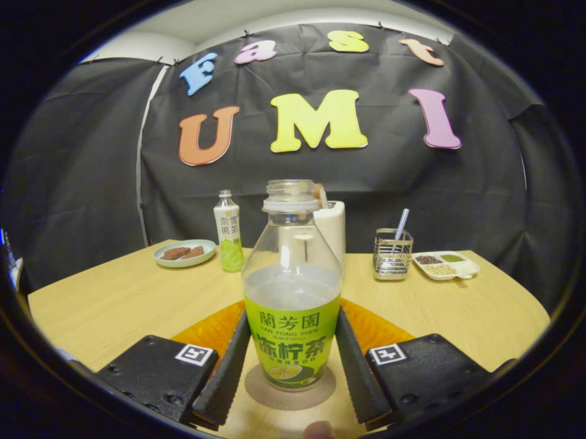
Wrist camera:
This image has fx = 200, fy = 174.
(1) Looking at this photo, would you say the spot at column 326, row 80 is nearer to the camera than the spot at column 217, row 122? Reply YES or NO.
Solution: YES
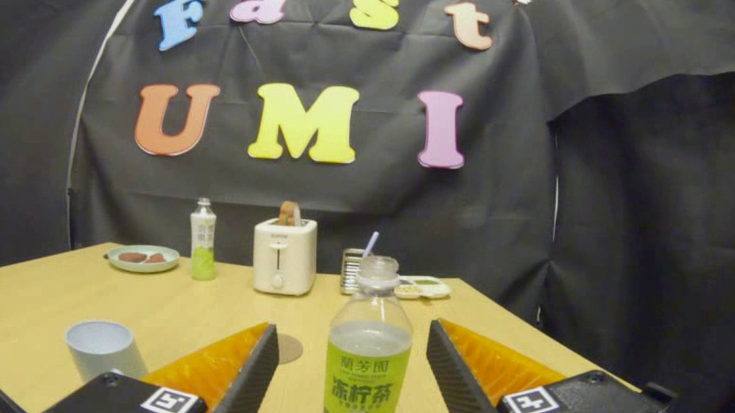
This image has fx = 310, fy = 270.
(2) Looking at this photo, would you say the spot at column 323, row 263 is nearer to the camera than the spot at column 127, row 295? Reply YES or NO.
Solution: NO
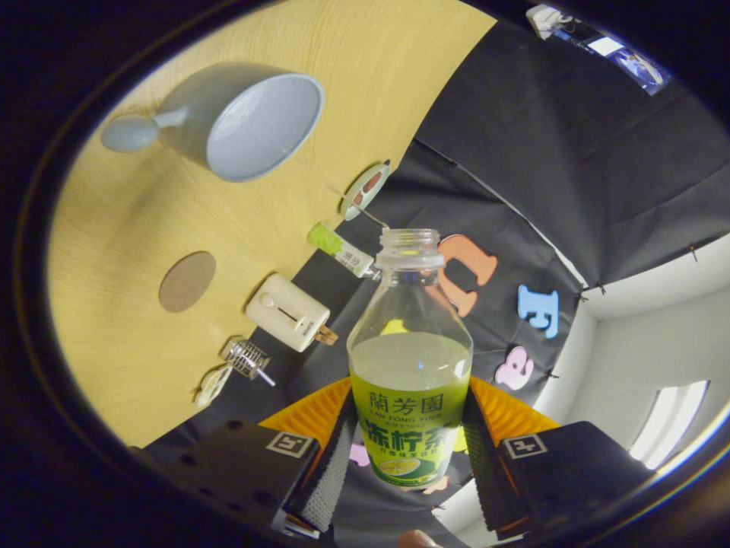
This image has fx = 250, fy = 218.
(3) Looking at this photo, would you say the spot at column 526, row 187 is nearer to the camera than the spot at column 509, row 139? Reply YES or NO.
Solution: NO
